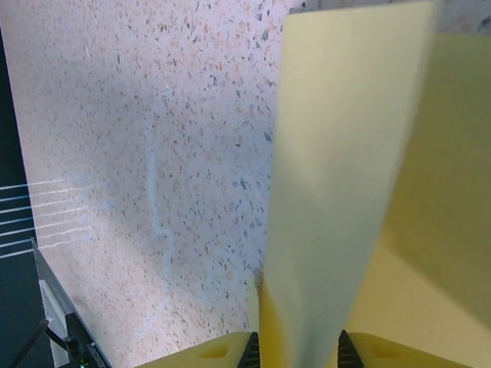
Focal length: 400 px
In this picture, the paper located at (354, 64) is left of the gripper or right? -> right
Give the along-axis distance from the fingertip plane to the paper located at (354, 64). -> about 5.1 centimeters
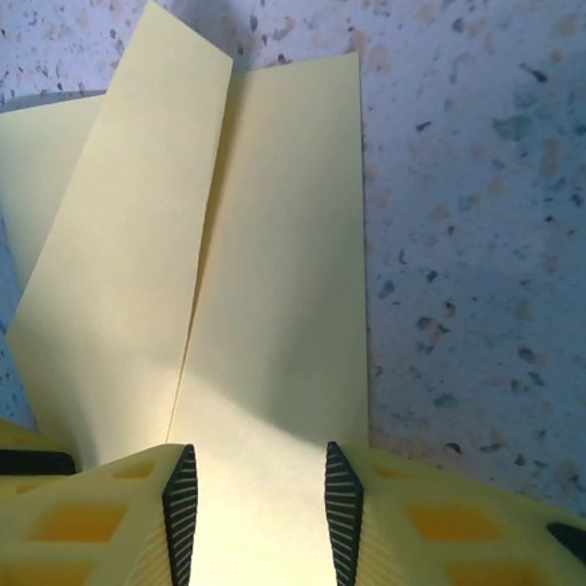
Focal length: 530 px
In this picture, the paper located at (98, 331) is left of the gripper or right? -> left
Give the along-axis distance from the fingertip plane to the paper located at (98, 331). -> about 4.0 centimeters
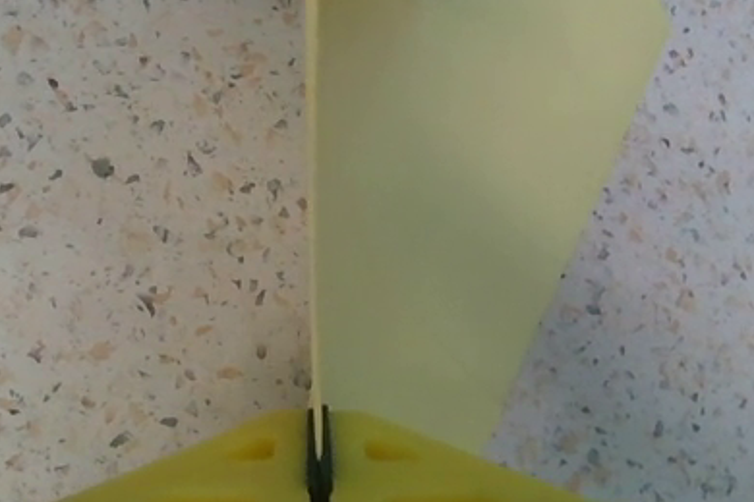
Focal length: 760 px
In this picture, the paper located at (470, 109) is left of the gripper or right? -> right
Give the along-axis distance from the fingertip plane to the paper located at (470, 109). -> about 7.0 centimeters
